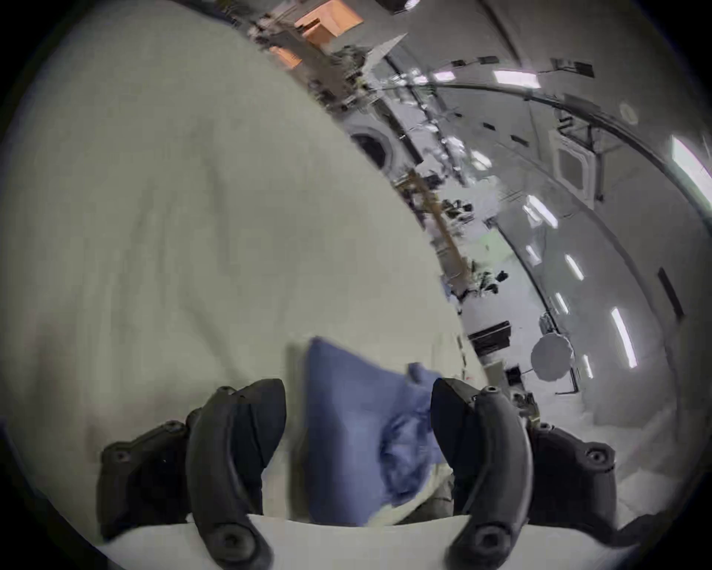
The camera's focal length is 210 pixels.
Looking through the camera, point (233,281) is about 12.8 centimetres away.
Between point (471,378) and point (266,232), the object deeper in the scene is point (471,378).
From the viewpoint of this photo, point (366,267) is 31.5 centimetres away.
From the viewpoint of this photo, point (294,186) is 23.9 centimetres away.
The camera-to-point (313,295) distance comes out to 19.2 centimetres.
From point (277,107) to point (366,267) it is 36.3 centimetres.
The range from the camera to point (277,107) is 29.8 centimetres.
